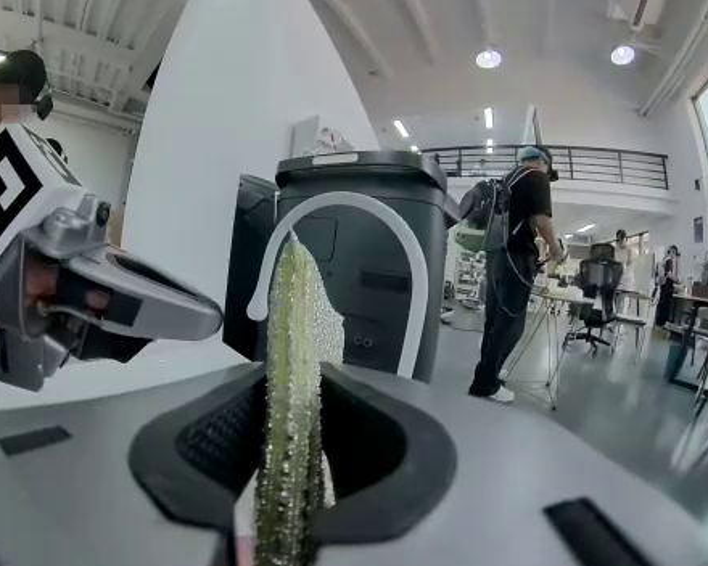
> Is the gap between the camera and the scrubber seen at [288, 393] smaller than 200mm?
Yes.
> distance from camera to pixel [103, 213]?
108mm.
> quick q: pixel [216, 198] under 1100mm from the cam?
Yes.
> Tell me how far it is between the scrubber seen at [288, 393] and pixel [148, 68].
2842mm.
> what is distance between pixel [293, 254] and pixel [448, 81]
6137mm.
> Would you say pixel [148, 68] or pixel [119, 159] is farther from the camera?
Pixel [119, 159].
